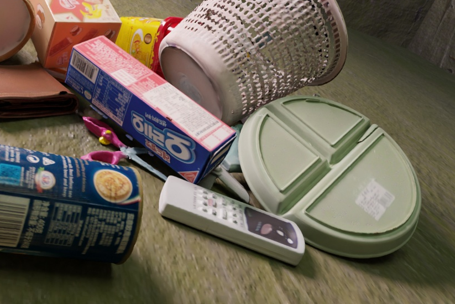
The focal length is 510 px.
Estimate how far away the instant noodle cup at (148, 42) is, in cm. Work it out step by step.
Opposite edges: (120, 18), (183, 18)
True span ≈ 10.3 cm
Span in pixels = 183 − 120 = 63 px
Depth = focal length × true span / span in pixels = 510 × 10.3 / 63 = 83.4 cm
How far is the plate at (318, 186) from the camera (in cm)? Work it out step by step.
Opposite edges: (244, 177), (417, 177)
True span ≈ 20.7 cm
Span in pixels = 417 − 244 = 173 px
Depth = focal length × true span / span in pixels = 510 × 20.7 / 173 = 61.0 cm
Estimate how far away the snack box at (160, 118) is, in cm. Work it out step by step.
Opposite edges: (71, 54), (221, 163)
True span ≈ 20.9 cm
Span in pixels = √((221 − 71)² + (163 − 54)²) = 185 px
Depth = focal length × true span / span in pixels = 510 × 20.9 / 185 = 57.6 cm
